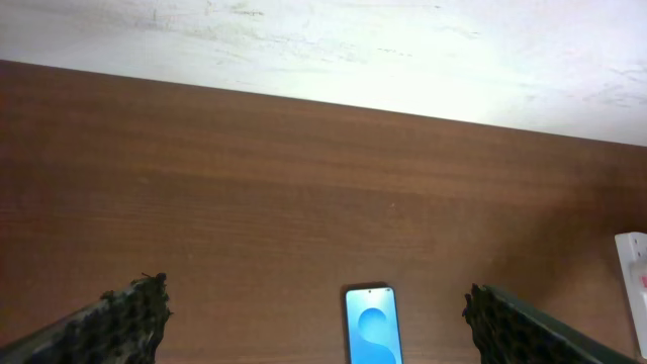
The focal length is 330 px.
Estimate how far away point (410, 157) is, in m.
0.569
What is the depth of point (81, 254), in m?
0.427
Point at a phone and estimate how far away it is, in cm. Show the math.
Position in the image: (371, 312)
Opposite edges: (348, 328), (397, 325)
Apparent size = √((397 - 348)² + (328 - 325)²) = 49 px
Real size ≈ 7.2 cm
Distance from the camera = focal length × real size / apparent size = 330 × 7.2 / 49 = 48.5 cm
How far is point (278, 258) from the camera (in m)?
0.475
